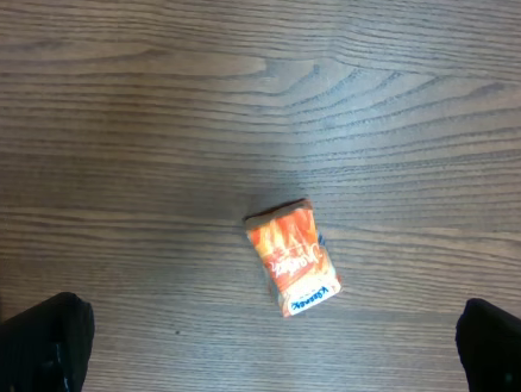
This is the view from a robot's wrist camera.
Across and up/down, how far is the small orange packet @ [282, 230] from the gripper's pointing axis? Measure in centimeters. right by 0.8 cm, down by 8.2 cm
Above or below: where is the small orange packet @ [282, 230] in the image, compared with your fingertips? above
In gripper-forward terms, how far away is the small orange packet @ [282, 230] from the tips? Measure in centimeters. 16.0 cm
